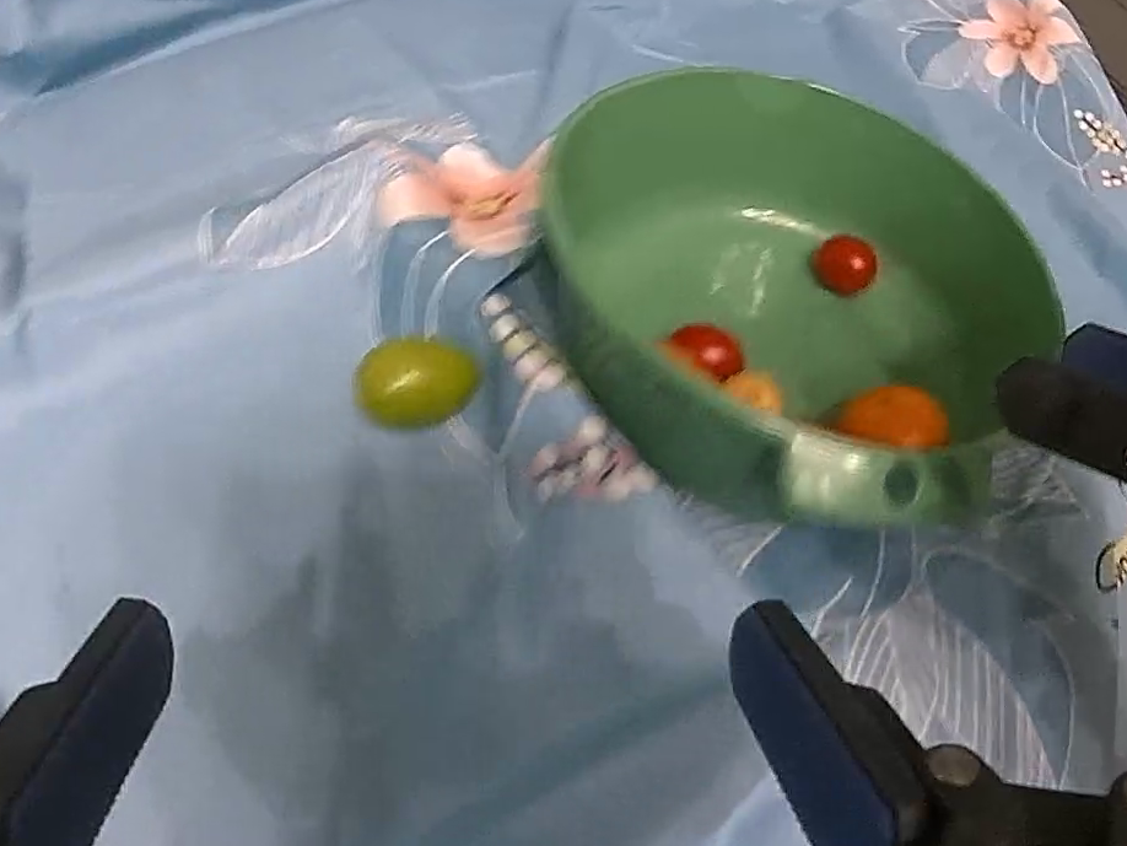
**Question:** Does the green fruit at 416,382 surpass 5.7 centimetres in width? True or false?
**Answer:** False

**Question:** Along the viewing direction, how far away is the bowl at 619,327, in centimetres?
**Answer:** Its depth is about 20.5 centimetres.

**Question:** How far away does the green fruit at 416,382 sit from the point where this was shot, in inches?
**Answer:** Around 10.2 inches.

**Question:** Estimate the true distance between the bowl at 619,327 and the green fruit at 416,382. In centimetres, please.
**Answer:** Estimated: 8.1 centimetres.

